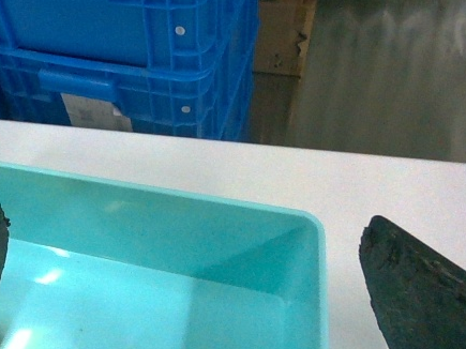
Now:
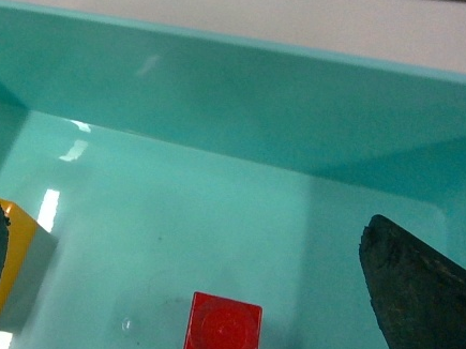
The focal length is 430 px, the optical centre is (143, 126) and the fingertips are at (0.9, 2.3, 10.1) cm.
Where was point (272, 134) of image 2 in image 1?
[162, 248]
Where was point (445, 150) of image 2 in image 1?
[262, 252]
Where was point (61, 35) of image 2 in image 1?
[20, 182]
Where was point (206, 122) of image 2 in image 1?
[116, 240]
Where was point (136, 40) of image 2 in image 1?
[71, 185]
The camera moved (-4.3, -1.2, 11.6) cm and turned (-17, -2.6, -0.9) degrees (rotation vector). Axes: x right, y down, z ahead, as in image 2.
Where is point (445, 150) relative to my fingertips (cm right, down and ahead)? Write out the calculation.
Match in image 1: (262, 252)
Lens distortion: small
Without the rotation = (262, 252) rotated by (17, 2.6, 0.9) degrees = (277, 124)
Shift in x = 277 − 445 = -168 px
Pixels from centre = 277 − 143 = 134 px
Depth = (focal length × move right − pixels from centre × move ahead) / shift = (430 × (-4.3) − 134 × 11.6) / (-168) = (-1849 − 1554.4) / (-168) = -3403.4 / (-168) = 20.3 cm
Right of the camera = (x − centre x) × depth / focal length = (445 − 143) × 20.3 / 430 = 14.3 cm
Down from the camera = (y − centre y) × depth / focal length = (150 − 126) × 20.3 / 430 = 1.1 cm
Offset = (right, down, depth) − fingertips = (14.3, 1.1, 20.3) − (0.9, 2.3, 10.1) = (13.4, -1.2, 10.2) cm
Is that point where the fingertips would close? no
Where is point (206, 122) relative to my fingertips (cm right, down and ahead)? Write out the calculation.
Match in image 1: (116, 240)
Lens distortion: small
Without the rotation = (116, 240) rotated by (17, 2.6, 0.9) degrees = (136, 109)
Shift in x = 136 − 206 = -70 px
Pixels from centre = 136 − 143 = -7 px
Depth = (focal length × move right − pixels from centre × move ahead) / shift = (430 × (-4.3) − (-7) × 11.6) / (-70) = (-1849 − (-81.2)) / (-70) = -1767.8 / (-70) = 25.3 cm
Right of the camera = (x − centre x) × depth / focal length = (206 − 143) × 25.3 / 430 = 3.7 cm
Down from the camera = (y − centre y) × depth / focal length = (122 − 126) × 25.3 / 430 = -0.2 cm
Offset = (right, down, depth) − fingertips = (3.7, -0.2, 25.3) − (0.9, 2.3, 10.1) = (2.8, -2.5, 15.2) cm
Is that point where the fingertips would close? no
